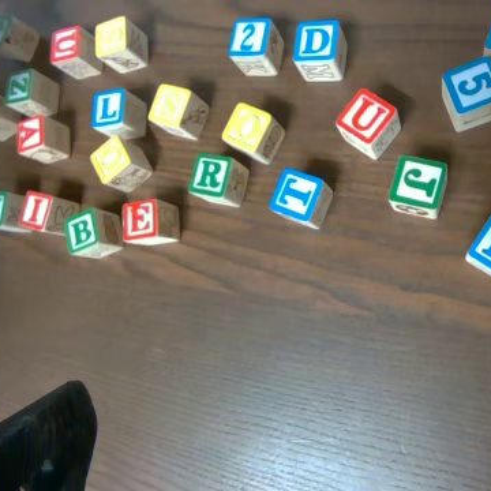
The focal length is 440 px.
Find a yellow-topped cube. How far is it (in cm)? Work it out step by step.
Position in the image: (120, 162)
Endpoints: (102, 144), (137, 184)
Size in pixels = √((137 − 102)² + (184 − 144)²) = 53 px
Real size ≈ 4.0 cm
Distance from the camera = focal length × real size ÷ size in pixels = 440 × 4.0 ÷ 53 = 33.2 cm
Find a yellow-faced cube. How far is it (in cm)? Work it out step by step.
Position in the image: (254, 134)
Endpoints: (229, 120), (279, 145)
Size in pixels = √((279 − 229)² + (145 − 120)²) = 56 px
Real size ≈ 4.0 cm
Distance from the camera = focal length × real size ÷ size in pixels = 440 × 4.0 ÷ 56 = 31.4 cm
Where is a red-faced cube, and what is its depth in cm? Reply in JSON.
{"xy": [368, 123], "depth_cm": 28.5}
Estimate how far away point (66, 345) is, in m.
0.369
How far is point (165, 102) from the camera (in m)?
0.336
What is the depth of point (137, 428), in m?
0.339
